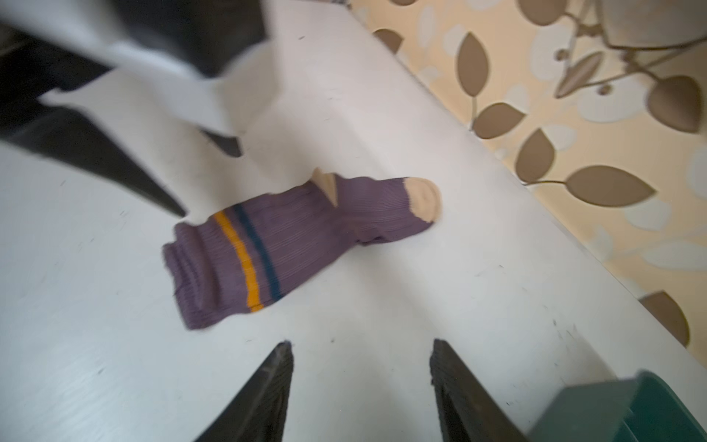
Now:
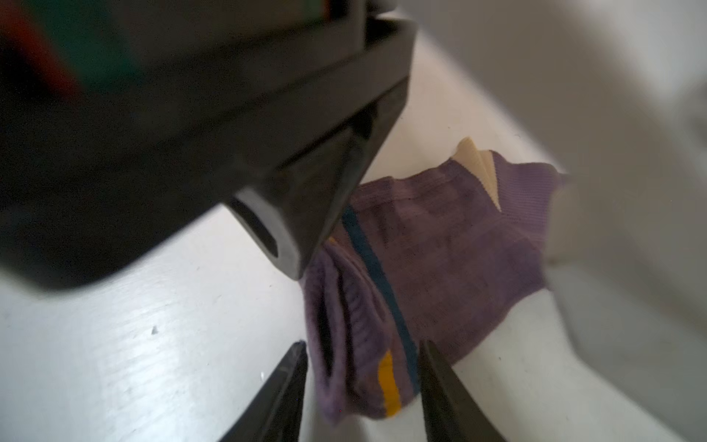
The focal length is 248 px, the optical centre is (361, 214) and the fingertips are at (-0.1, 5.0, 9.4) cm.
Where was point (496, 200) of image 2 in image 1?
[335, 201]
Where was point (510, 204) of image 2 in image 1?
[343, 203]
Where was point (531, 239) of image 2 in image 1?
[353, 220]
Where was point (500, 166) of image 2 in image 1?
[338, 181]
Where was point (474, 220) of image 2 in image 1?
[320, 213]
